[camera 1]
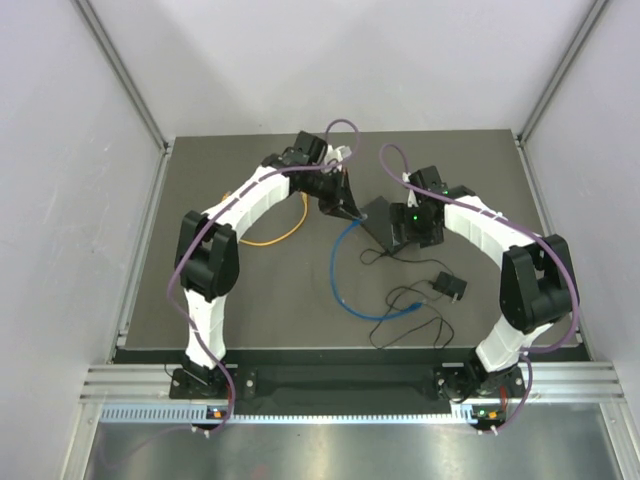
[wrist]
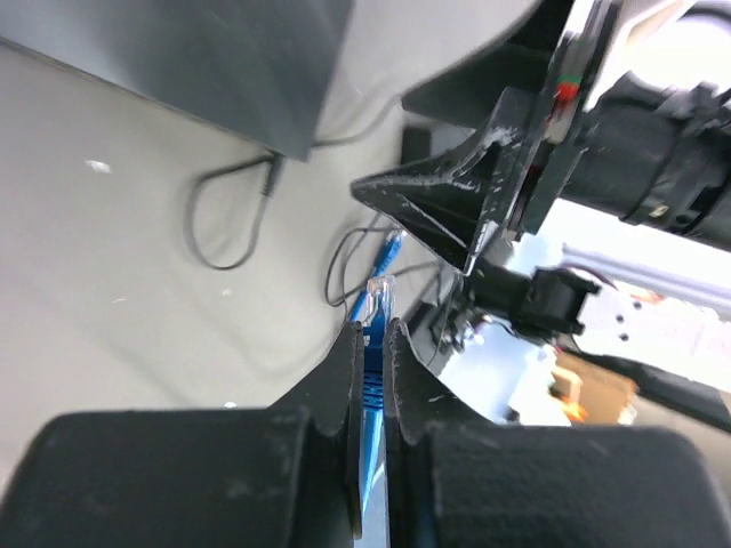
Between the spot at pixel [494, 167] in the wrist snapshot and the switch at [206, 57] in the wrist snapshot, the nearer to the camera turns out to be the spot at pixel [494, 167] in the wrist snapshot.
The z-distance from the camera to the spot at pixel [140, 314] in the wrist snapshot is 25 centimetres.
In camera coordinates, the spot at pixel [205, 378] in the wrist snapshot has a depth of 30 centimetres.
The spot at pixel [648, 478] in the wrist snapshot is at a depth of 3 centimetres.
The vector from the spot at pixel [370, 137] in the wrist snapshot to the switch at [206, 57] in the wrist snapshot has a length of 16 centimetres.
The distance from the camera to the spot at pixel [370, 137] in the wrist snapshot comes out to 35 centimetres.
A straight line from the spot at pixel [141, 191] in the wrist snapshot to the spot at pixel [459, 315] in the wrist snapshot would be 42 centimetres long.
